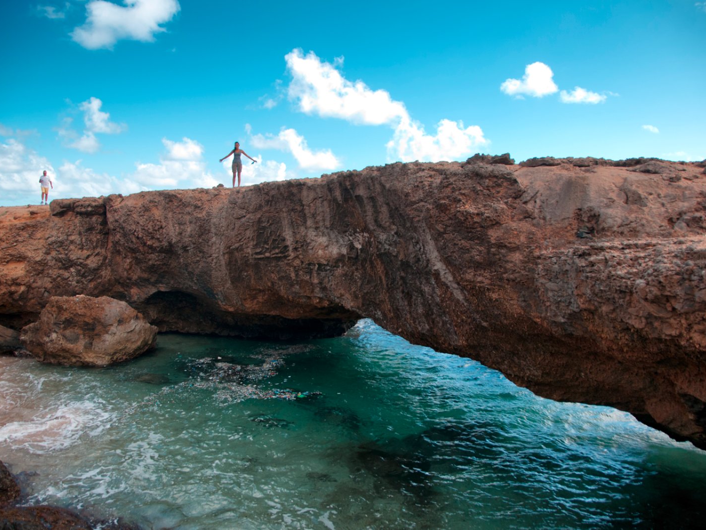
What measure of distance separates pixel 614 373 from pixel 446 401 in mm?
3996

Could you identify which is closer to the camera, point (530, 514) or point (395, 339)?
point (530, 514)

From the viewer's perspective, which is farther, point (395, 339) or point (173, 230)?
point (395, 339)

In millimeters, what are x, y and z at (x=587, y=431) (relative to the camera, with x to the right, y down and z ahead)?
(4155, 2953, 8186)

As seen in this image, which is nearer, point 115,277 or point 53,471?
point 53,471

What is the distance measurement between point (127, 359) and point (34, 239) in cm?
419

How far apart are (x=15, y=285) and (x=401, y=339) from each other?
10.7 meters

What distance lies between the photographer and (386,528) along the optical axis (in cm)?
540

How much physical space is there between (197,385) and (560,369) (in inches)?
275

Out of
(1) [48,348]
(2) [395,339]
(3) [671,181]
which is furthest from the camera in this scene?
(2) [395,339]

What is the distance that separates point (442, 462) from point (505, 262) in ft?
10.5

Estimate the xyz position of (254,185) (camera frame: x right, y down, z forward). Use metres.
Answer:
(-2.12, -1.70, 10.04)

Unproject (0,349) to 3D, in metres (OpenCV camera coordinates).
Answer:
(-8.46, 2.03, 11.25)

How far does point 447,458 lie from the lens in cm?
711

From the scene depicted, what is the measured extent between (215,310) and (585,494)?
1012 centimetres

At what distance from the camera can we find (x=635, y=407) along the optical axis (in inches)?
244

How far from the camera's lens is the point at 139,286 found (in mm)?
12322

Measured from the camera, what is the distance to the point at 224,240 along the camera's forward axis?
10380 mm

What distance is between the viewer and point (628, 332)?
5092 mm

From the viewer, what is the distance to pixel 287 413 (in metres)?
8.50

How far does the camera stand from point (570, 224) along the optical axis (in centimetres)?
581

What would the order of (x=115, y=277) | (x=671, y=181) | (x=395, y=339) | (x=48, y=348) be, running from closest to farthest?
(x=671, y=181)
(x=48, y=348)
(x=115, y=277)
(x=395, y=339)

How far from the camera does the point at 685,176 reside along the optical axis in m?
5.82
